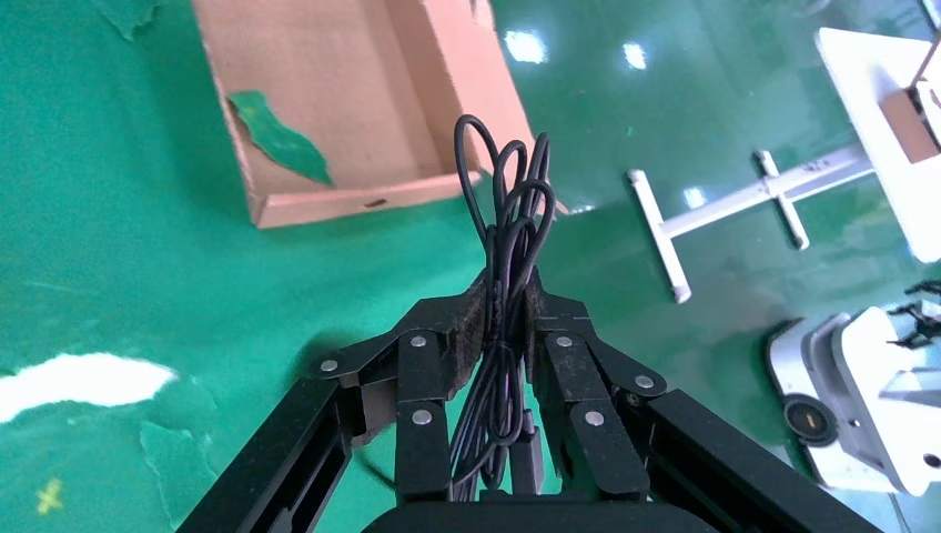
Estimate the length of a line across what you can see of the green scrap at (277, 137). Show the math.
Actual span ≈ 9.0 cm
Edge pixels: (233, 93), (321, 181)
Span in pixels = √((321 − 233)² + (181 − 93)²) = 124 px
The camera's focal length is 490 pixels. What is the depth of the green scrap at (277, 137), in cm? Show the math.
Depth = focal length × actual span / span in pixels = 490 × 9.0 / 124 = 35.6 cm
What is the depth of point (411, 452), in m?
0.079
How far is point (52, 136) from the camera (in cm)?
30.7
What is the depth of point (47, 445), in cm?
26.8
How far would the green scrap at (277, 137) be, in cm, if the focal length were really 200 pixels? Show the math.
Depth = focal length × actual span / span in pixels = 200 × 9.0 / 124 = 14.5 cm
